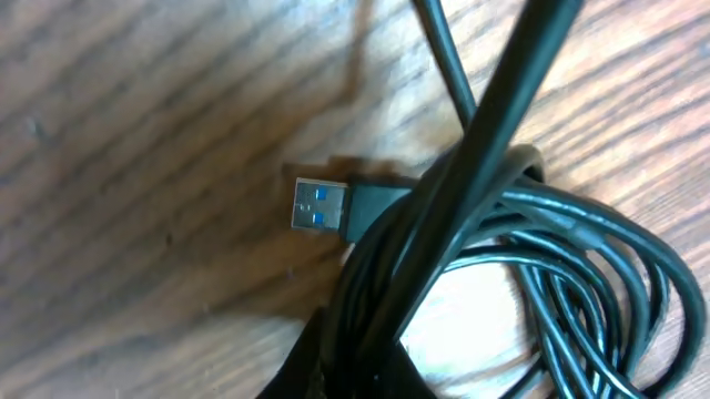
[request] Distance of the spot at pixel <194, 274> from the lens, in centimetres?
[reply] 9.0 cm
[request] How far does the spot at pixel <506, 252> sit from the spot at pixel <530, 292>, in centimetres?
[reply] 1.8 cm
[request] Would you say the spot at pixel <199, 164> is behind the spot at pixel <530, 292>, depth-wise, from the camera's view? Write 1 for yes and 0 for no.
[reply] 0
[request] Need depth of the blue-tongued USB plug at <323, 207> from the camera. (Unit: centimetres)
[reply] 9.0 cm
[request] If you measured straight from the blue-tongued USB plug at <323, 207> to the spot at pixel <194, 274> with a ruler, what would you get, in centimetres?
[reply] 3.7 cm
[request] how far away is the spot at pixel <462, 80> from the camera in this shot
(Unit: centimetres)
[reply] 8.7 cm
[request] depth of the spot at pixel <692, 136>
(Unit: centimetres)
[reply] 10.6 cm
